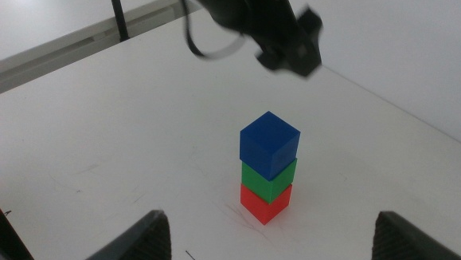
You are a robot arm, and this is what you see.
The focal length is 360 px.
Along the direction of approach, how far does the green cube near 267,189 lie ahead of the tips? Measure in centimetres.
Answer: The gripper's remaining advance to be level with the green cube near 267,189 is 29.3 cm.
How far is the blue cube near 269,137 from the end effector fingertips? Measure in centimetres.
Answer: Measured from the fingertips, the blue cube near 269,137 is 28.7 cm away.
